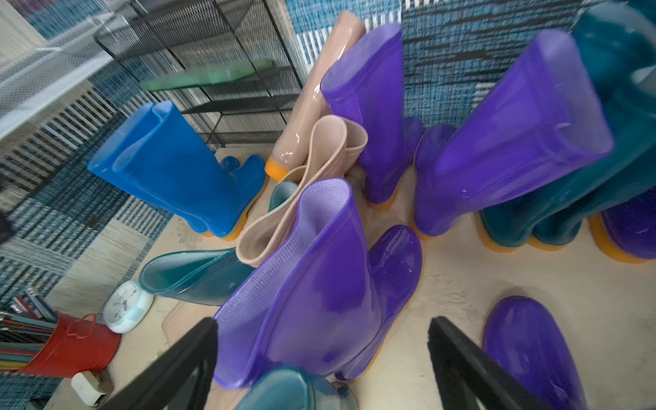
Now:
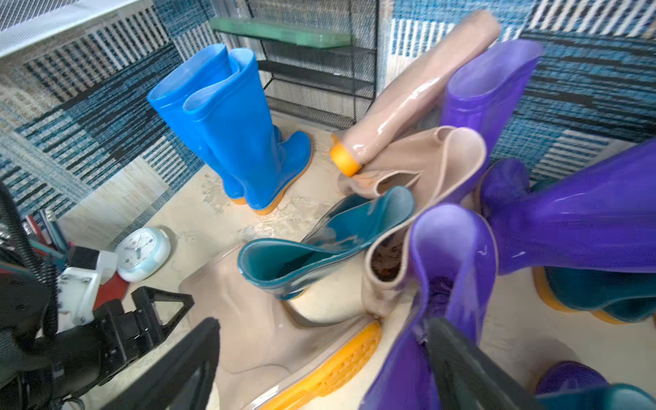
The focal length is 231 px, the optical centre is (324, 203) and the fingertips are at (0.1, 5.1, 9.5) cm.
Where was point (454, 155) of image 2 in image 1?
[319, 142]
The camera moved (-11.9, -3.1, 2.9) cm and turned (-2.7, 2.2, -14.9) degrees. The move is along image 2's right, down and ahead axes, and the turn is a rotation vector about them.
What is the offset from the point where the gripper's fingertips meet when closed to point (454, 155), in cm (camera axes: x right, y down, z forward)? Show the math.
Match in image 1: (319, 142)
Lens distortion: small
Without the rotation = (319, 142) rotated by (2.7, -2.2, 14.9) degrees = (328, 130)
Disparity in x = 328 - 454 = -126 px
Pixels from centre = 328 - 324 = 4 px
Depth = (focal length * move right - pixels from centre * move ahead) / disparity = (231 * (-11.9) - 4 * 2.9) / (-126) = (-2748.9 - 11.6) / (-126) = -2760.5 / (-126) = 21.9 cm
Right of the camera ~ 12.4 cm
Down from the camera ~ -4.2 cm
From the fingertips = (right, down, depth) - fingertips = (12.4, -4.2, 21.9) - (0.1, 5.1, 9.5) = (12.3, -9.3, 12.4) cm
Would closing now pinch that exact spot? no
